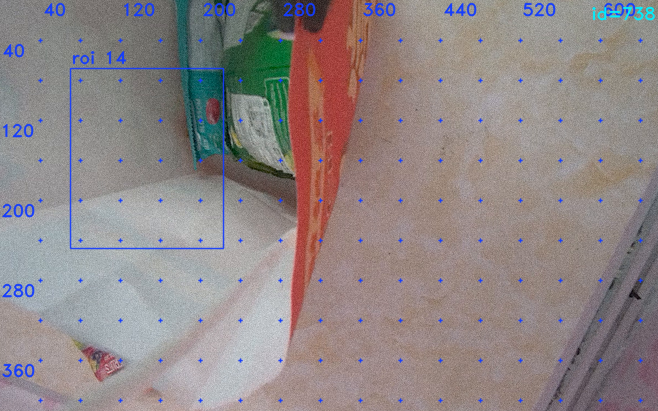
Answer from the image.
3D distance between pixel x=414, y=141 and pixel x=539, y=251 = 15 cm
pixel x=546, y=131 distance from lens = 33 cm
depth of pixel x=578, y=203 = 34 cm
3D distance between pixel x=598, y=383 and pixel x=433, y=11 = 40 cm
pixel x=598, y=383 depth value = 42 cm
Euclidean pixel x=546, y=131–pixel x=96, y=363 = 53 cm
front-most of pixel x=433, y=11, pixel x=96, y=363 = pixel x=433, y=11
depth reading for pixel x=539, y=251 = 36 cm
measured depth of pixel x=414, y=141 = 35 cm
